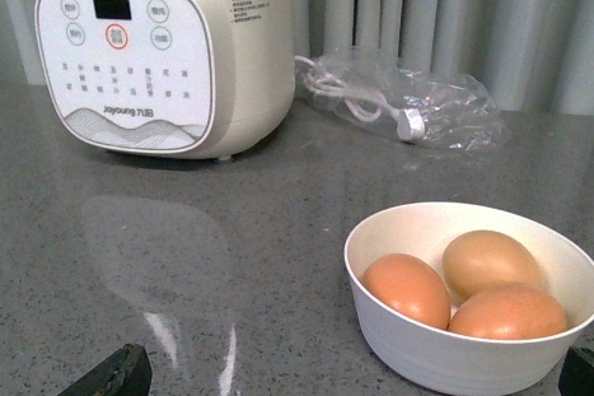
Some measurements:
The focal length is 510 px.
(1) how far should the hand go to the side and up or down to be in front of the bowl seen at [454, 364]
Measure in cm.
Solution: right: 5.3 / down: 7.6
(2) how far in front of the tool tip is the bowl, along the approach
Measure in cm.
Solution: 8.0
